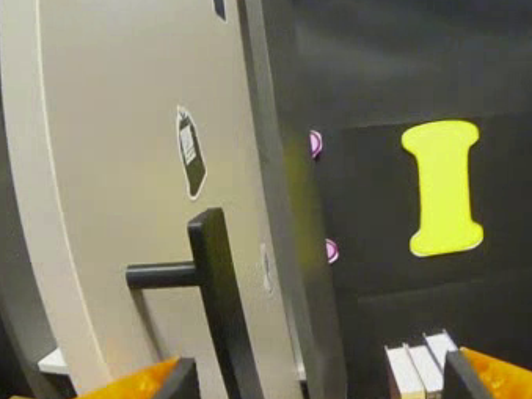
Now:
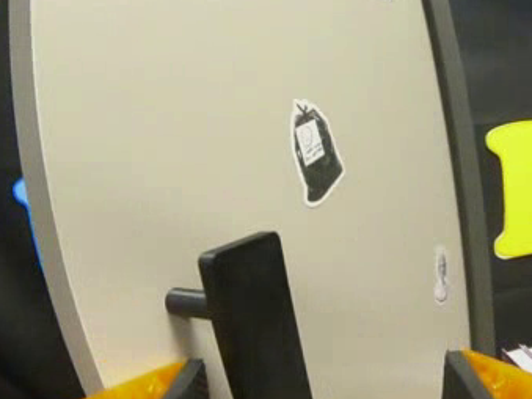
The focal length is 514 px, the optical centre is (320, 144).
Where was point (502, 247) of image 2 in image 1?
[419, 245]
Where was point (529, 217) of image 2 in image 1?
[448, 217]
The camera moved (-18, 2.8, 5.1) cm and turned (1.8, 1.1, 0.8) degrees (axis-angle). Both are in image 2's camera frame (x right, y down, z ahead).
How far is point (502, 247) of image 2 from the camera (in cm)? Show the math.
In image 1: (419, 245)
Lens distortion: too large to triangulate
Estimated depth ≈ 99.1 cm
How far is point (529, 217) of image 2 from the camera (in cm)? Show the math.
In image 1: (448, 217)
Lens distortion: too large to triangulate
Estimated depth ≈ 99.5 cm
